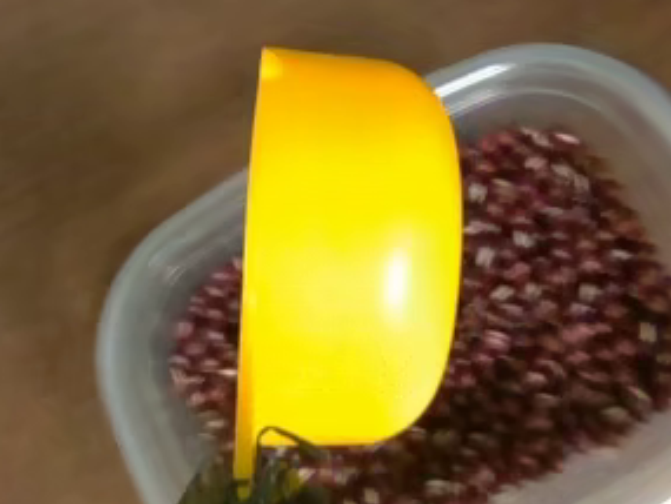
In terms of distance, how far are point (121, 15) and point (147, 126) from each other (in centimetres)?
4.7

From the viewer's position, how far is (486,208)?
8.76 inches

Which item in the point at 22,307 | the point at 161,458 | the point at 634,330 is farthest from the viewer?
the point at 22,307

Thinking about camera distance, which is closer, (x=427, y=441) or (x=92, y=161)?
(x=427, y=441)

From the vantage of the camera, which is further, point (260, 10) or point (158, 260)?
point (260, 10)

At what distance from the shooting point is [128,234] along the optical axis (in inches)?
10.52

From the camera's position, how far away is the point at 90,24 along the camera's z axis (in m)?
0.282

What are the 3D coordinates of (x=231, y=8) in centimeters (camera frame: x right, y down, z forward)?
(-3.9, -9.2, 28.3)

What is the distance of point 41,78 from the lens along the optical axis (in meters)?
0.278

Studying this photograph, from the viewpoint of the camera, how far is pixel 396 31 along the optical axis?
280mm

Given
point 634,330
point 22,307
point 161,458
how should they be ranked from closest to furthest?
point 161,458 < point 634,330 < point 22,307

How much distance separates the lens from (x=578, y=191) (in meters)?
0.223

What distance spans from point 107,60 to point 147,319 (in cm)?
13.0

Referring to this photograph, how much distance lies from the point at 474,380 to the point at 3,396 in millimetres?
158

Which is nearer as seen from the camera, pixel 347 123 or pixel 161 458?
pixel 347 123

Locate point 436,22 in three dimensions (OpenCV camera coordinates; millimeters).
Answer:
(36, -84, 281)

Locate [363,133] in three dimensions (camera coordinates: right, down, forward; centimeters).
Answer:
(0.4, -1.7, 11.0)

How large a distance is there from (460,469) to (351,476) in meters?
0.030

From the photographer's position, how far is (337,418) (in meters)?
0.110

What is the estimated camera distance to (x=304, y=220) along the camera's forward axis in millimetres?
104

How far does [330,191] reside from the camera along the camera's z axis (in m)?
0.106

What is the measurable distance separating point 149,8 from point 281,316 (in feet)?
0.705

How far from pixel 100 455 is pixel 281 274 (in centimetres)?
17.8
